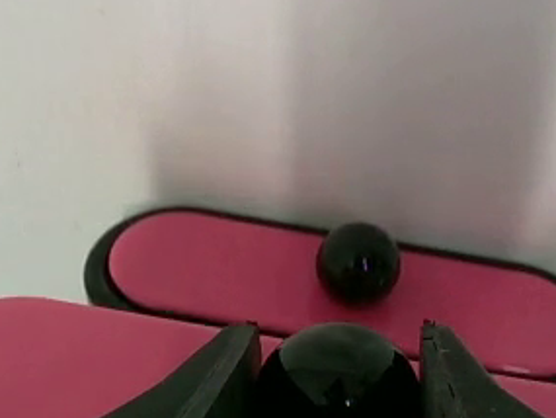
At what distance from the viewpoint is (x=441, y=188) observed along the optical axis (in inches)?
11.27

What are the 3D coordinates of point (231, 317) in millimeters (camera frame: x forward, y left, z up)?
(268, 16, -38)

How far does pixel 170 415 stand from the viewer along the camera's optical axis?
9.8 centimetres

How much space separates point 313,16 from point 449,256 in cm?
11.0

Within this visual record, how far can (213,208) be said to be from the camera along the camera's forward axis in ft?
1.035

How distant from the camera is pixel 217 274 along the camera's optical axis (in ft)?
0.926

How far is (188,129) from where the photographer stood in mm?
292

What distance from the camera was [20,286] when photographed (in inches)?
14.53

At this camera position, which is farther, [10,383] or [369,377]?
[10,383]

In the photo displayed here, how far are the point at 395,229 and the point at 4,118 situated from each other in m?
0.156

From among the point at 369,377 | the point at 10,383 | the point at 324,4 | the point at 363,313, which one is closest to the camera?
the point at 369,377

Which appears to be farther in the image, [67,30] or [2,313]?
[67,30]

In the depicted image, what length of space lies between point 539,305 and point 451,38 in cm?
10.8

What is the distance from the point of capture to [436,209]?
294 mm

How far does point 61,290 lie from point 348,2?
199 millimetres

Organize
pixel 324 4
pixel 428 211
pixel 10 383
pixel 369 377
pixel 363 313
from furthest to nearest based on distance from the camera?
pixel 428 211 → pixel 363 313 → pixel 324 4 → pixel 10 383 → pixel 369 377

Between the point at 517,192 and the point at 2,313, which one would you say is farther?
the point at 517,192

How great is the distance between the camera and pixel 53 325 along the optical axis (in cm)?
17.3

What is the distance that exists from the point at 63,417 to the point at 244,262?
0.136 m

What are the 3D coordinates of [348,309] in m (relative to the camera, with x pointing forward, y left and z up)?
(0.273, -0.026, -0.036)

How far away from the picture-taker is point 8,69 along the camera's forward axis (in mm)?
291

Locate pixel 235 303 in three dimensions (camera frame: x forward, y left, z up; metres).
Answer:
(0.272, 0.015, -0.034)

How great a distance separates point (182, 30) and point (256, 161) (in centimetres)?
5.7
